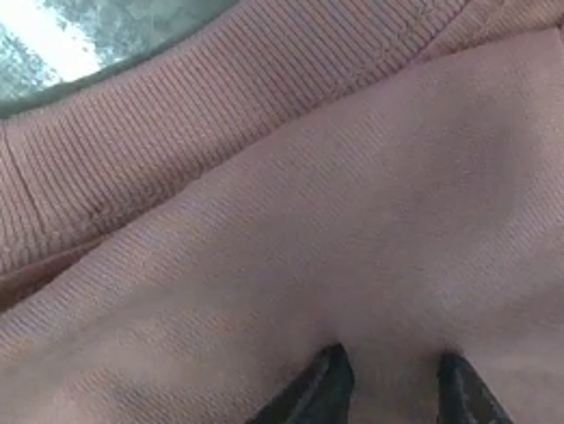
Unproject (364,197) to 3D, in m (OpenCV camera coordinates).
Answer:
(0.014, -0.002, 0.139)

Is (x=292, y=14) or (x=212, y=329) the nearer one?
(x=292, y=14)

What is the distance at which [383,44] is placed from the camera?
131mm

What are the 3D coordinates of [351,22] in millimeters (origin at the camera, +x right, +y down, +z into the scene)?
(11, -28, 129)

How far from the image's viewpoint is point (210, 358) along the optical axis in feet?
0.499

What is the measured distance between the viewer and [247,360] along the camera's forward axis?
0.152 meters

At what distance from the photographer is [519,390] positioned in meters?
0.152

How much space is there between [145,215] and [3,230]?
0.022 metres

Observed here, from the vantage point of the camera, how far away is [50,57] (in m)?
0.131

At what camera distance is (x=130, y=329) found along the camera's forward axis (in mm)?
150

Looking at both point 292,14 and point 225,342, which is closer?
point 292,14

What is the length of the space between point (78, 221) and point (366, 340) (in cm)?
5.1

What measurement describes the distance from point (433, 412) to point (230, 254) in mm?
48

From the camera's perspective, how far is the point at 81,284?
0.144 m

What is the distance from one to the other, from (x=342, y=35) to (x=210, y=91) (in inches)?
0.85

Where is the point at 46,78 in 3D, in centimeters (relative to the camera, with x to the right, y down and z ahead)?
(-3.4, -1.9, 13.2)

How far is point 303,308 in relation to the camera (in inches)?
5.80

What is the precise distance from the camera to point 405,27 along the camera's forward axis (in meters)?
0.129

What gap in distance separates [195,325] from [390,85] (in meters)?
0.053
